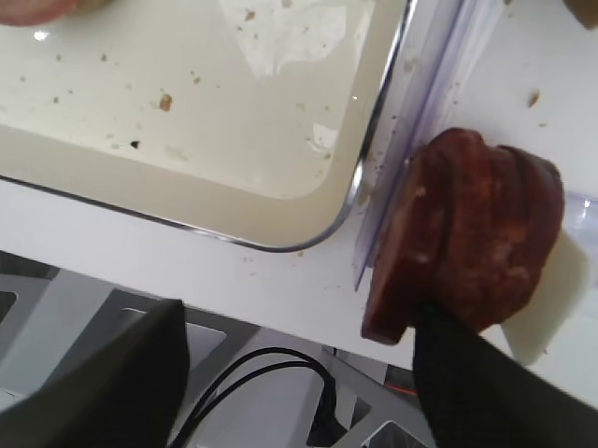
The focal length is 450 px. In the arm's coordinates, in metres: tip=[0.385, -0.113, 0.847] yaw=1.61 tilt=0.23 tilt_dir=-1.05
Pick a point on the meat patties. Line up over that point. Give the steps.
Meat patties: at (467, 234)
Where the gripper would land: (329, 235)
Error right in the picture ≈ 0.040 m
Error up in the picture ≈ 0.025 m
Picture right, in the arm's axes = (cos(yaw), sin(yaw)) = (cos(1.61), sin(1.61)) = (-0.039, 0.999)
Picture up, in the arm's axes = (-sin(yaw), cos(yaw)) = (-0.999, -0.039)
Move = error right × picture right + error up × picture up = 0.040 × (-0.039, 0.999) + 0.025 × (-0.999, -0.039) = (-0.027, 0.039) m
Target = tip + move = (0.385, -0.113) + (-0.027, 0.039) = (0.358, -0.074) m
Distance to move = √((-0.027)² + 0.039²) = 0.047 m
Lined up before the move (within 0.02 m)? 0.047 ≥ 0.02, so no
